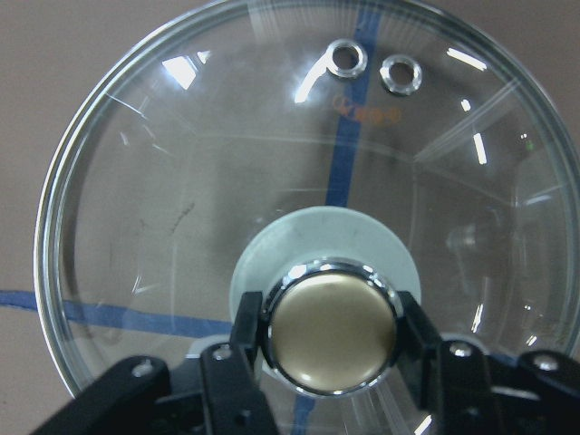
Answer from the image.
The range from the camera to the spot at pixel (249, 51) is 180 millimeters.
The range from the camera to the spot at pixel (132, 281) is 198 millimeters.
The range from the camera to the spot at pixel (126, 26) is 183 millimeters.
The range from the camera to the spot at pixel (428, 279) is 202 millimeters.
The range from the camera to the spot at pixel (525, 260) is 199 millimeters.
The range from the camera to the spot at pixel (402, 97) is 187 millimeters.
